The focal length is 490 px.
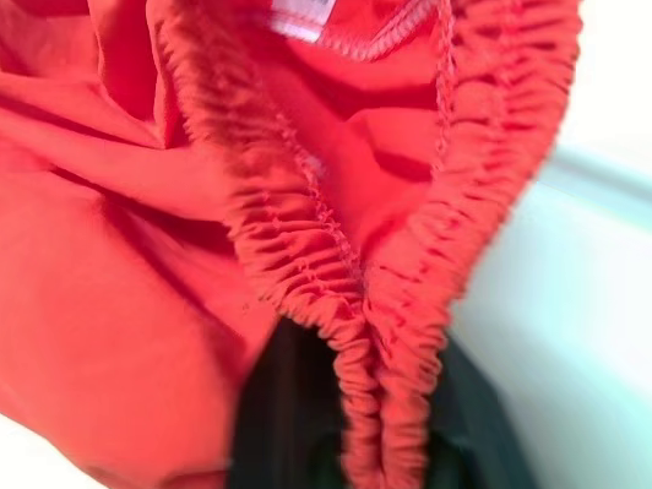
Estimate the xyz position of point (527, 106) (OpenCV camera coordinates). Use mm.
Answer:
(26, -18, 64)

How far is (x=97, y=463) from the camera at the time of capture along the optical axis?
0.089 meters

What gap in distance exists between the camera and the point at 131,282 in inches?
3.96

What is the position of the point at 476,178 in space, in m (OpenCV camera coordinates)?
(0.019, -0.009, 0.064)

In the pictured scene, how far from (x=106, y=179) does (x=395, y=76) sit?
70mm

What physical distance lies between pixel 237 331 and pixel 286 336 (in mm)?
33

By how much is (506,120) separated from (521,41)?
1.0cm

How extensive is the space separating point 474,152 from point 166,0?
0.048 meters

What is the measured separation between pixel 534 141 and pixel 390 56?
0.138 ft

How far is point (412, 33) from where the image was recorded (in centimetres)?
9.1

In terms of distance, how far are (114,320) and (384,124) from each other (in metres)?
0.068

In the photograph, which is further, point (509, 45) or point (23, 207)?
point (23, 207)

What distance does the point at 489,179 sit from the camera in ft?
0.208

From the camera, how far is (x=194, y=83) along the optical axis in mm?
68

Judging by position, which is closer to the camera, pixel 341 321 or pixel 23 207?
pixel 341 321

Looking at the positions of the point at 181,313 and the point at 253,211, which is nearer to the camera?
the point at 253,211

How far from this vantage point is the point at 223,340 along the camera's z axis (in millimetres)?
91

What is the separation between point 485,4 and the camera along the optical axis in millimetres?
64

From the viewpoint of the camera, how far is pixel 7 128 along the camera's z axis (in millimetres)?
123

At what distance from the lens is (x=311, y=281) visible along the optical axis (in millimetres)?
66

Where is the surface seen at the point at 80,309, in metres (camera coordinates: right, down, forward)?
(-0.053, 0.014, 0.100)
